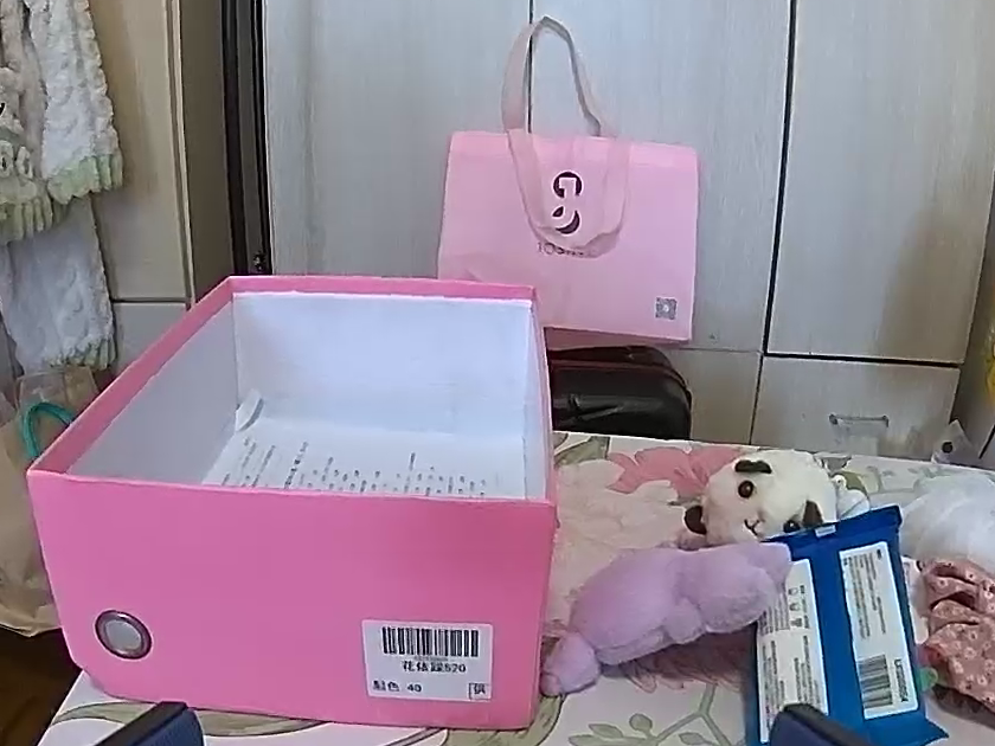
Query: Which way in the image should the purple plush near column 654, row 599 be dragged so it ends up nearer the blue wipes pack, right or left?
Result: right
Query: Would a hand coming straight in from the left edge of the frame pass the purple plush near column 654, row 599's horizontal position before reaching the blue wipes pack's?
Result: yes
Query: Which way should the gripper drift, right or left, to bump into the pink box near column 305, row 514?
Result: left
